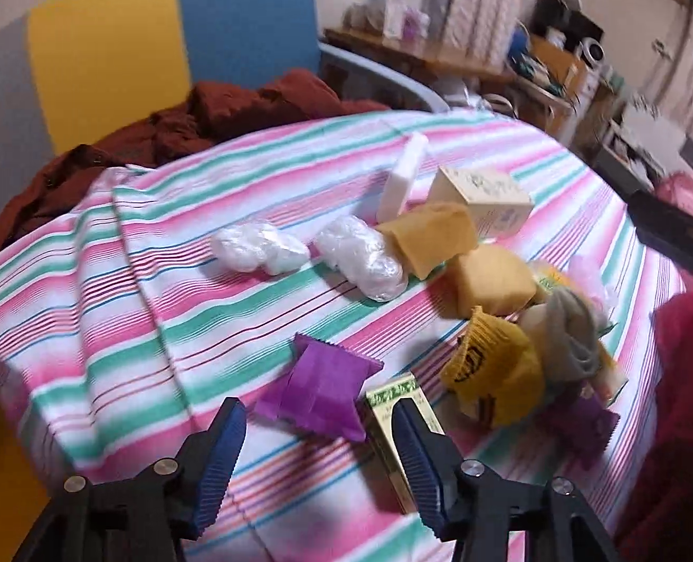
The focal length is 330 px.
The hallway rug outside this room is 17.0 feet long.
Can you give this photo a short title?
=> Odds and Ends on a Striped Cloth
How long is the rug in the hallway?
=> The hallway rug is 17.0 feet long.
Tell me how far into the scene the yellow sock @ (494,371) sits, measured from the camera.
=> Approx. 16.7cm
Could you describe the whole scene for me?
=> A gripper reaches over a surface covered with a striped cloth, where small boxes, packets, clear plastic bundles and folded soft items are scattered. Behind it are a chair-like backrest with colourful panels and some dark reddish fabric. Further back, a wooden table and various household items are visible.
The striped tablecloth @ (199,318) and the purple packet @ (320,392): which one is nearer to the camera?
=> The purple packet
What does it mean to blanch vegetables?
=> Boil briefly, then chill in ice water
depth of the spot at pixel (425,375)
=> Approx. 20.3cm
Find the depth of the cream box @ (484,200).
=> Approx. 26.3cm
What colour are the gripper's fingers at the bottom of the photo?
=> The gripper's fingers are black.
